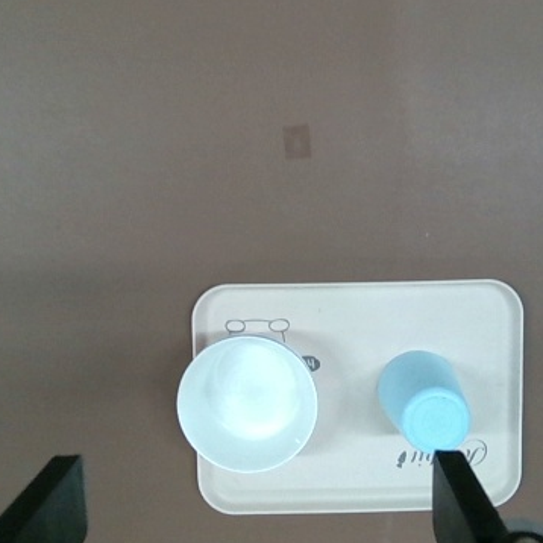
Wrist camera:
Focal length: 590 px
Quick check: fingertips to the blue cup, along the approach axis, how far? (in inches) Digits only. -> 11.8
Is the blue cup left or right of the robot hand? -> right
